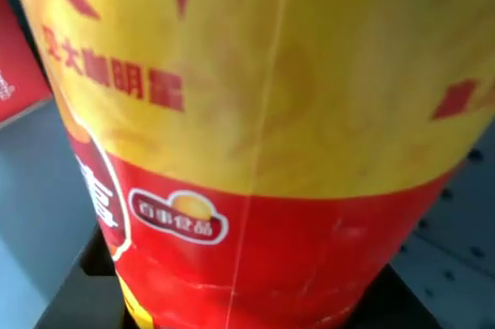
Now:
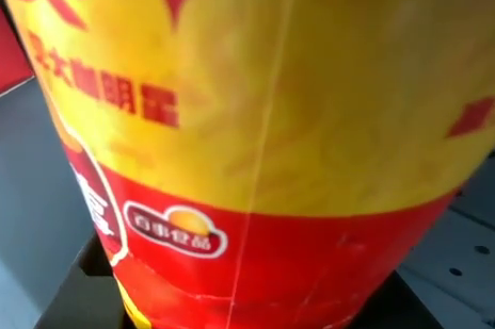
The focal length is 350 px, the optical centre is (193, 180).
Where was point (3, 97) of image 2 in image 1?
[24, 115]
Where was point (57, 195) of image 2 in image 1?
[70, 208]
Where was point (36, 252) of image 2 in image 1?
[51, 260]
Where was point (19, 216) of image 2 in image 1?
[36, 227]
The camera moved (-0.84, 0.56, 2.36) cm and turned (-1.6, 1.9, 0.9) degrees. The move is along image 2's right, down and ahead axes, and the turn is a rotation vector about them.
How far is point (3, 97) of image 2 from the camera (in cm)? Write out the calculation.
Same point in image 1: (24, 115)
Lens distortion: small
Without the rotation = (24, 115) rotated by (1.6, -1.9, -0.9) degrees = (7, 106)
Parallax in y = 106 − 97 = 9 px, too small to triangulate
Depth by eye ≈ 36.7 cm
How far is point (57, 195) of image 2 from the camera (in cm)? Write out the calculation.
Same point in image 1: (70, 208)
Lens distortion: small
Without the rotation = (70, 208) rotated by (1.6, -1.9, -0.9) degrees = (57, 201)
Parallax in y = 201 − 195 = 6 px, too small to triangulate
Depth by eye ≈ 26.9 cm
